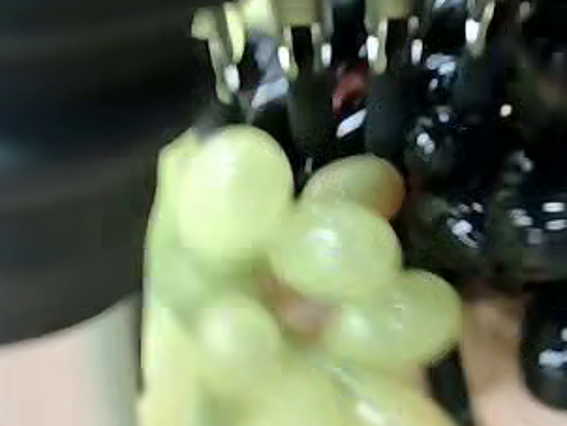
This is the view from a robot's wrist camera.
### I'd like the distance from the camera to the spot at (515, 0). (in centimetres) Digits only.
9.9

### Range to the spot at (438, 169), in centimetres? Digits only.
11.8

### Roughly how much farther back than the spot at (106, 306) is the spot at (372, 160), in centimetres? Digits only.
5.6

### Tell me how far into the scene the spot at (0, 314) sits, measured from the camera. (in centimetres) Digits only.
6.3

### How far away from the viewer does the spot at (348, 109) sit, in centimetres? Digits only.
13.8

### Find the real distance, not the image one, between the spot at (372, 160) and the spot at (106, 306). (in centimetres) Digits only.
7.1

